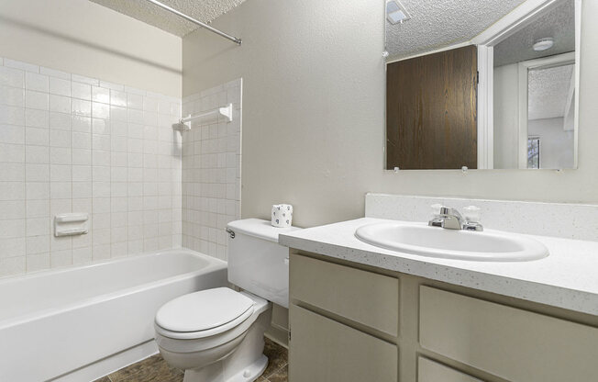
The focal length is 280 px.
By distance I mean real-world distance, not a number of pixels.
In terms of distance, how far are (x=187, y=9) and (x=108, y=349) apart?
86.0 inches

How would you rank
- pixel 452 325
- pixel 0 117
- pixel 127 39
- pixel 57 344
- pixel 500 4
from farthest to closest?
pixel 127 39, pixel 0 117, pixel 57 344, pixel 500 4, pixel 452 325

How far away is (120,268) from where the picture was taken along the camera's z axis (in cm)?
208

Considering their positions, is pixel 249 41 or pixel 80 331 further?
pixel 249 41

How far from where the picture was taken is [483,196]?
1048mm

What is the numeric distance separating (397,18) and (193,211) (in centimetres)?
198

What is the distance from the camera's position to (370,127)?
1.32 m

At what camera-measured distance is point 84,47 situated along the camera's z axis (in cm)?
196

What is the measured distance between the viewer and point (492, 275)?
53 centimetres

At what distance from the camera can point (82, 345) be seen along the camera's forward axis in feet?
4.50

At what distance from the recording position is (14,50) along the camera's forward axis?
171cm

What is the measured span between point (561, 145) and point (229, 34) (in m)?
2.02

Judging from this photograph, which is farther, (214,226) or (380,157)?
(214,226)

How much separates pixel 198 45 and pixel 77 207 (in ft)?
5.00

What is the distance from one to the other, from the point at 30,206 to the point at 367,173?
81.1 inches

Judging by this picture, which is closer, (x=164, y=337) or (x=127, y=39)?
(x=164, y=337)

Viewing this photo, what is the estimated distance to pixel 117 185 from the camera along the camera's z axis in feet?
7.01

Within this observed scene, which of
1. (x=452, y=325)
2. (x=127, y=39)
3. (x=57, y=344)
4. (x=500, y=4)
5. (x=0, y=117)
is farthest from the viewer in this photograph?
(x=127, y=39)

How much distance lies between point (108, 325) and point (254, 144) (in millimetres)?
1279

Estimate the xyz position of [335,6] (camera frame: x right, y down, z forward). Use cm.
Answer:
(18, -94, 144)

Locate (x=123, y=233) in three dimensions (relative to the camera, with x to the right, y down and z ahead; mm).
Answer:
(-1347, 327, 2166)

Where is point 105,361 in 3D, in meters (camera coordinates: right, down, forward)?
(-1.00, 0.88, 1.46)

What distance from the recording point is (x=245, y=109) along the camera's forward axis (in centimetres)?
193
